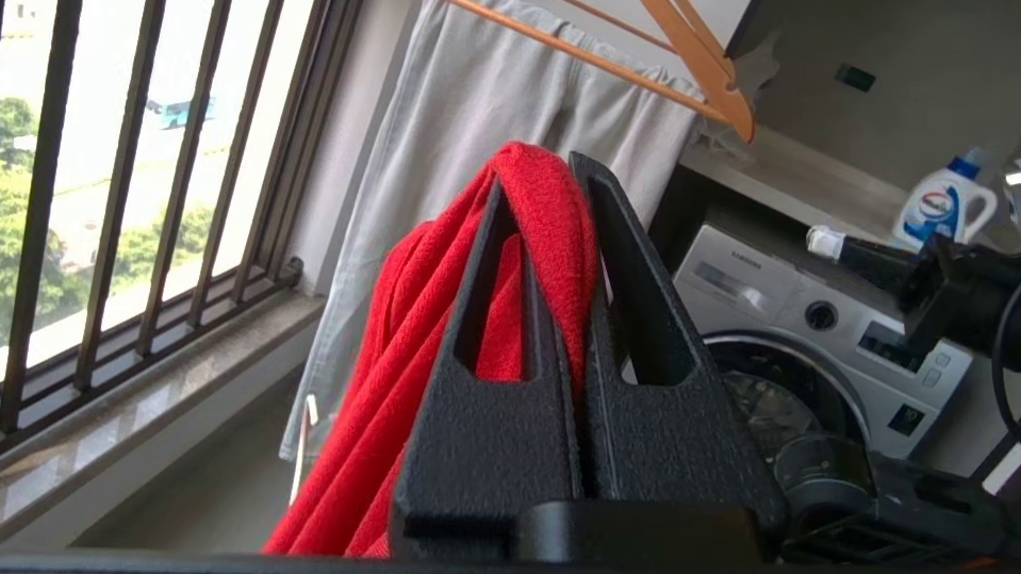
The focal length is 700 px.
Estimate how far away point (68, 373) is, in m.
1.082
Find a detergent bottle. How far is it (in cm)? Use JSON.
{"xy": [947, 192], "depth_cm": 143.4}
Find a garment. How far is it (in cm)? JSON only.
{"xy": [493, 91], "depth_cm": 83.6}
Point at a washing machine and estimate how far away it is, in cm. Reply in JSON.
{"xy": [801, 330], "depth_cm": 144.5}
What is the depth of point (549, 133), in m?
0.829
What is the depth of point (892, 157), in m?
1.719
